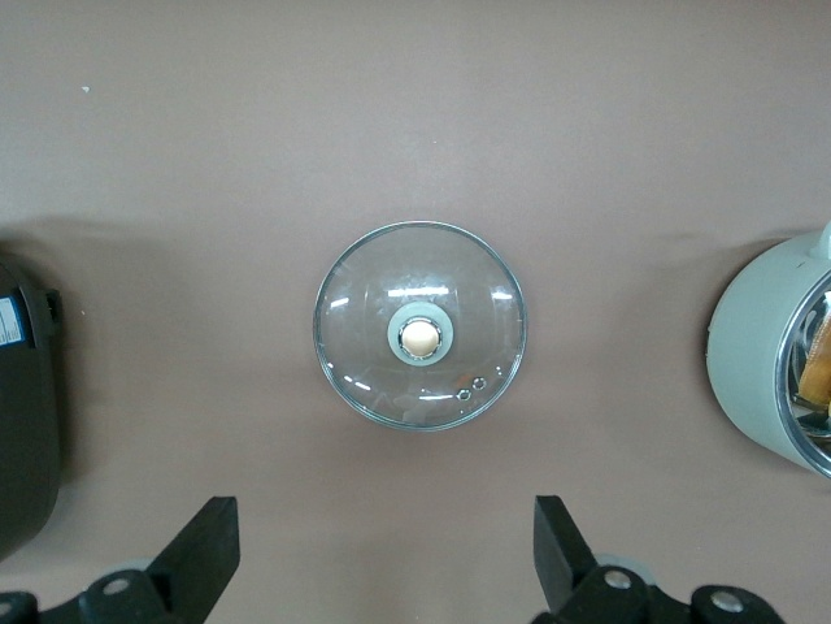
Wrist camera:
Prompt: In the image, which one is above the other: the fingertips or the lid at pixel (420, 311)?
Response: the lid at pixel (420, 311)

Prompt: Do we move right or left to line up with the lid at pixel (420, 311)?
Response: right

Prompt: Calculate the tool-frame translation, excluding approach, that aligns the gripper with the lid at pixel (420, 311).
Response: 0.4 in right, 1.4 in up

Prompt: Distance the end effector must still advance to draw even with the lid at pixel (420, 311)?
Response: about 14.7 in

